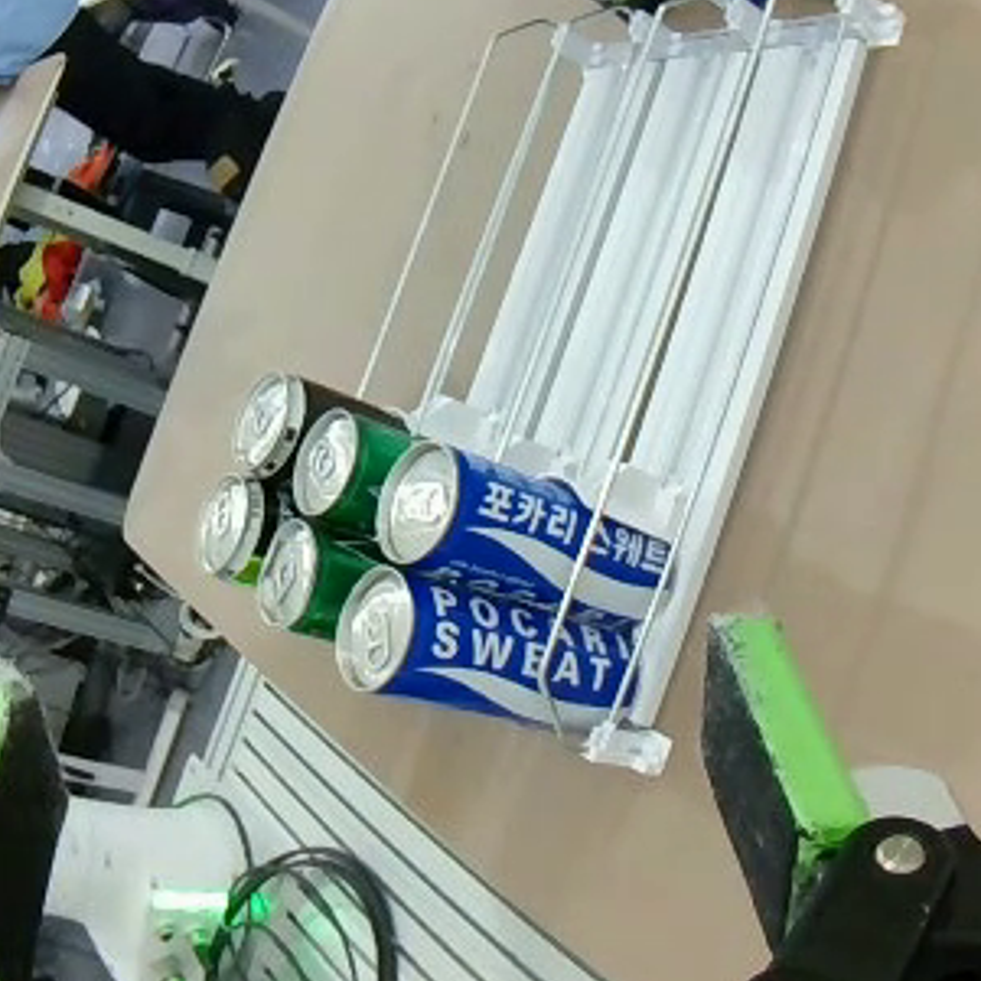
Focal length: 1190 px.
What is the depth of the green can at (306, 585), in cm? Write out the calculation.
Physical size ≈ 4.5 cm
Edge pixels: (283, 628), (330, 542)
Size in pixels = √((330 - 283)² + (628 - 542)²) = 98 px
Depth = focal length × physical size / size in pixels = 1190 × 4.5 / 98 = 54.6 cm
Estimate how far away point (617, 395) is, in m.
0.603
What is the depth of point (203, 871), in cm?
97.3
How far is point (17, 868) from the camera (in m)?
0.112
